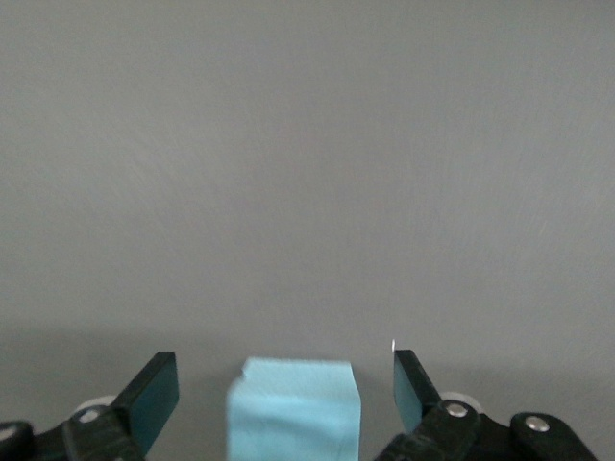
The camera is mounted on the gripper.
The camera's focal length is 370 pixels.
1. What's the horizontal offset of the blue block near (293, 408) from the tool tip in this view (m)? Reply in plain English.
With respect to the gripper tips, the lateral displacement of the blue block near (293, 408) is 0.002 meters to the right.
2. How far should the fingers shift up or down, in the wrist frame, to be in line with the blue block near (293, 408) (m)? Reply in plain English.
In the end effector frame, the vertical misalignment between the approach axis and the blue block near (293, 408) is 0.027 meters down.
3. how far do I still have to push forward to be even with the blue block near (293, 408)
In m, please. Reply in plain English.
The blue block near (293, 408) lies ahead of the gripper tips, along the gripper axis, by 0.019 meters.
